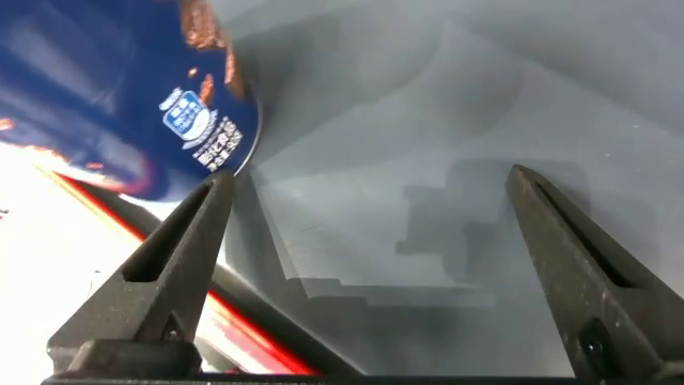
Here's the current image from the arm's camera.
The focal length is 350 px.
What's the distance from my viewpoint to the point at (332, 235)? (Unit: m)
0.132 metres
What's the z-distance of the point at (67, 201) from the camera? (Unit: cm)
14.3 centimetres
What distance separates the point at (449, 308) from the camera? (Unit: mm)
125 millimetres
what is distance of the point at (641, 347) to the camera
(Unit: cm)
6.6 centimetres
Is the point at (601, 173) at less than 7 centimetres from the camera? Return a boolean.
false
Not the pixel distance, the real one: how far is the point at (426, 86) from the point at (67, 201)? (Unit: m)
0.152 metres
